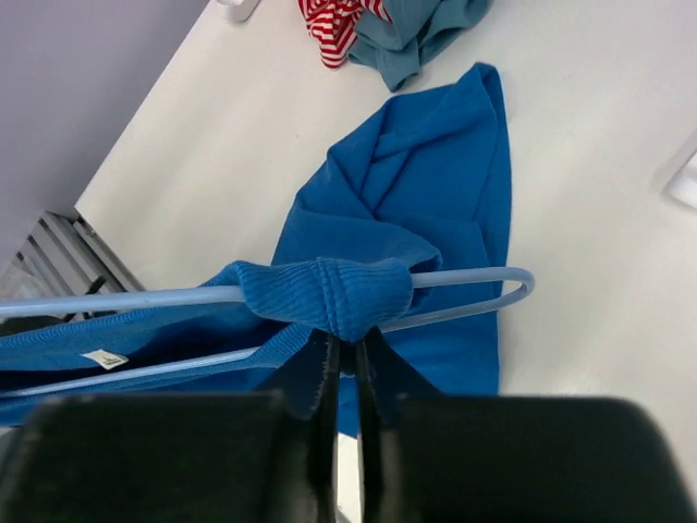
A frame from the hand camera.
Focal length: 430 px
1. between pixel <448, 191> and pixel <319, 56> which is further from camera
pixel <319, 56>
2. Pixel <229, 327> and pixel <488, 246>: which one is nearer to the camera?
pixel <229, 327>
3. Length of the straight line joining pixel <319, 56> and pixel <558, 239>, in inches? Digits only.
12.4
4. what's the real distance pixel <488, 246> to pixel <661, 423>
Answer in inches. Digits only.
12.3
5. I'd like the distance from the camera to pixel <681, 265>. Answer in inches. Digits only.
11.2
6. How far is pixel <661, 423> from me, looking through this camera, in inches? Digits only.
1.3
